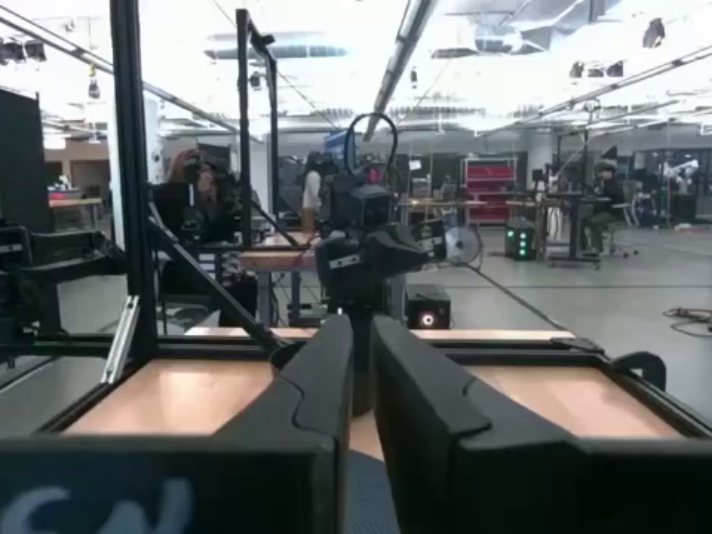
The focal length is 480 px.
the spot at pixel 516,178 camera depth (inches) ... 228
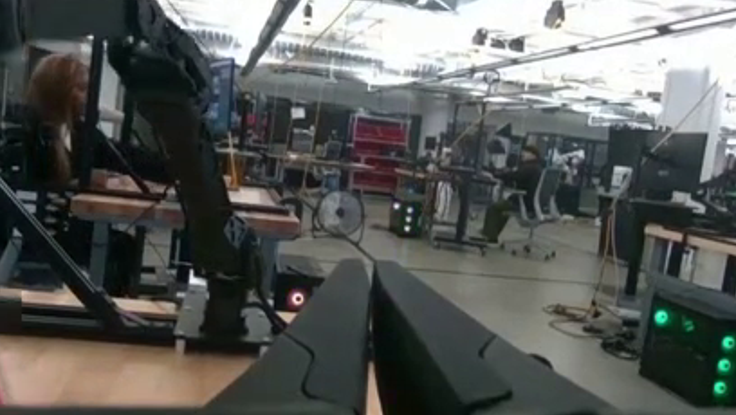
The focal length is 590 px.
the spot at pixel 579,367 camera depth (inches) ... 154
